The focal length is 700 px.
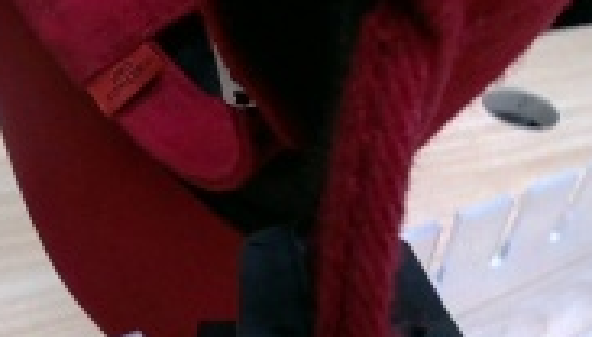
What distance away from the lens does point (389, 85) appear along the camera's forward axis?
6.6 cm

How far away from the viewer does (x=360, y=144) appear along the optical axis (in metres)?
0.068

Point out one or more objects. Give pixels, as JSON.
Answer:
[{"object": "small orange tag", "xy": [127, 79]}]

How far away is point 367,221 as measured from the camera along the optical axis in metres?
0.070

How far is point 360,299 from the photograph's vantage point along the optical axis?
71 millimetres

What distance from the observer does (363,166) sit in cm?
6.8
